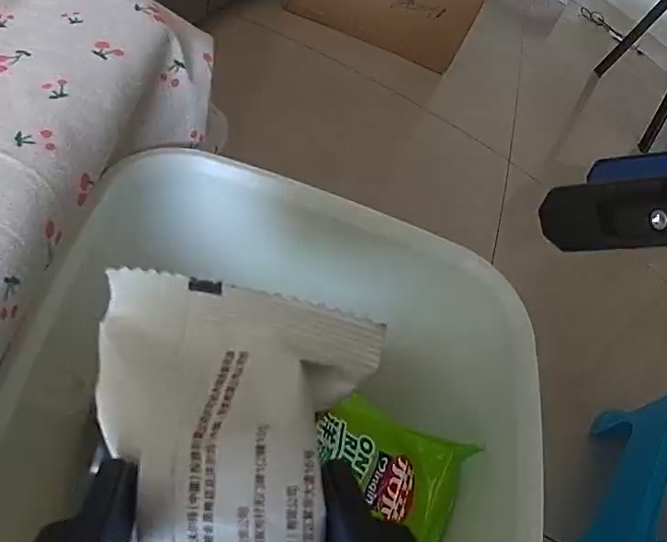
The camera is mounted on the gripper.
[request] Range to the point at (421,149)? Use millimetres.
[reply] About 835 millimetres.
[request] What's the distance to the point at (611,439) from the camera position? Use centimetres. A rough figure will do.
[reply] About 65 centimetres.
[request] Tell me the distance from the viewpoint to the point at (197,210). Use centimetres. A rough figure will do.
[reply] About 28 centimetres.
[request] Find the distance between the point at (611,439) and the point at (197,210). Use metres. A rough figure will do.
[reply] About 0.62 metres.
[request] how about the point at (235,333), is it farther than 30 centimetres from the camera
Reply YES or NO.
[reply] NO.
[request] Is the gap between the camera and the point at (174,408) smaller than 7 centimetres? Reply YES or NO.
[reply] NO.
